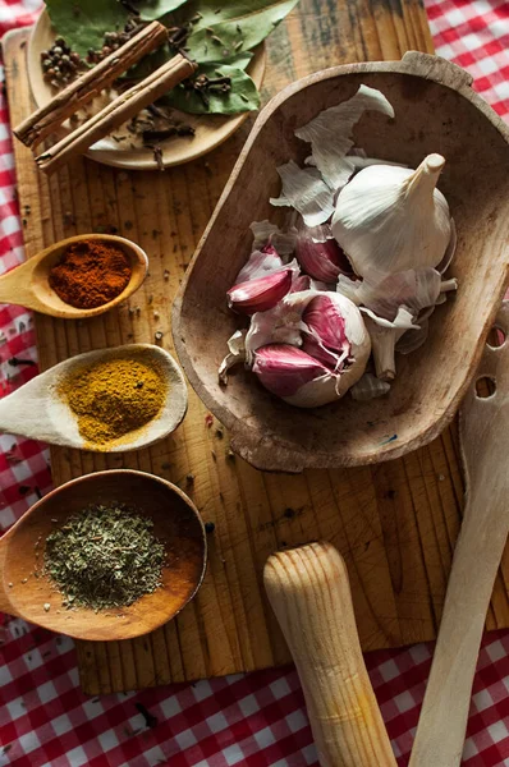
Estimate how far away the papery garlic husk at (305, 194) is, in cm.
40.3
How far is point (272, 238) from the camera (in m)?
0.405
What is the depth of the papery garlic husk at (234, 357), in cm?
39.1
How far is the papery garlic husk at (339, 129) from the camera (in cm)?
40.1
